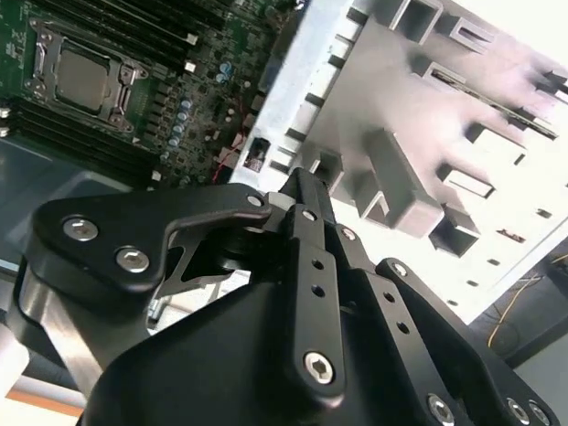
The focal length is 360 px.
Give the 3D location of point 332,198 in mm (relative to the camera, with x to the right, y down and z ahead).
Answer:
(53, -16, 401)

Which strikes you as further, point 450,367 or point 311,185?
point 311,185

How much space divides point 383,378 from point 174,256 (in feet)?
0.20

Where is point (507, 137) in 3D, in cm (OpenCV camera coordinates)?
(21.5, -7.3, 34.8)

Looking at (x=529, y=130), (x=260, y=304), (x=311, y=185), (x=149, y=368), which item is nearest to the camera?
(x=149, y=368)

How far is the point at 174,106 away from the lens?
0.33m

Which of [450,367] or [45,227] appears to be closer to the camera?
[45,227]

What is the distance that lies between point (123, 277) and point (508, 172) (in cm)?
40.4

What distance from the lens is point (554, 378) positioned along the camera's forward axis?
1588 mm

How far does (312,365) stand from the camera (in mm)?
67

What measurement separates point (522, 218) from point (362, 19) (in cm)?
28.8

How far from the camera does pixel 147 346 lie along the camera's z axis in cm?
6.3

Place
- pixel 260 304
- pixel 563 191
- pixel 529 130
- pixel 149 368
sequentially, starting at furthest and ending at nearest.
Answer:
pixel 563 191 → pixel 529 130 → pixel 260 304 → pixel 149 368

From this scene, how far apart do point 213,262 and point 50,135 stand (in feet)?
1.08

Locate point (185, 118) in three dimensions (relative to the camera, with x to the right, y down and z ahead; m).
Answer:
(-0.091, -0.087, 0.332)

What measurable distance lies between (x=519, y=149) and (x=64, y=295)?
394 mm

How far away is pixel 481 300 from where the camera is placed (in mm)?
483

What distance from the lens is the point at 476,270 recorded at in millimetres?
455

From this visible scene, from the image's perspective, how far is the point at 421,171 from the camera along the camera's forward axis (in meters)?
0.38

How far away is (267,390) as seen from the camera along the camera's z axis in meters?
0.07

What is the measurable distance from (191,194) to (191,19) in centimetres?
24.8

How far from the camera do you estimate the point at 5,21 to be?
0.30 m

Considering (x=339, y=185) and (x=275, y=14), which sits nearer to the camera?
(x=275, y=14)
